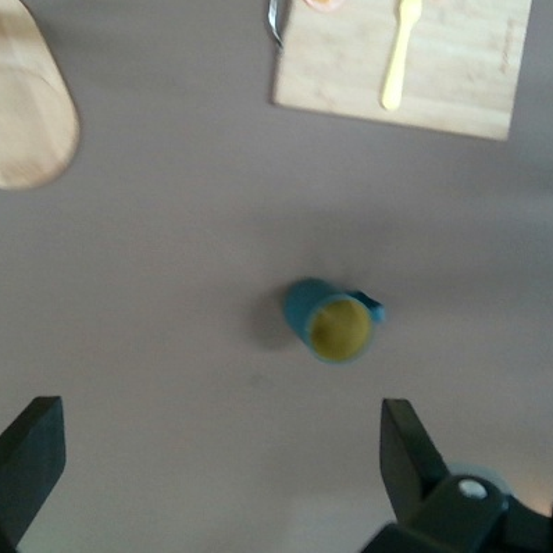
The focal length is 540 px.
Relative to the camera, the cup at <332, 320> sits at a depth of 65.9 cm.
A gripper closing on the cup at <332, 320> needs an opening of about 11.5 cm.
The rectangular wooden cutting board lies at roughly 68.8 cm from the camera.
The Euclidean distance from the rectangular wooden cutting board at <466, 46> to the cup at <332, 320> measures 38.9 cm.
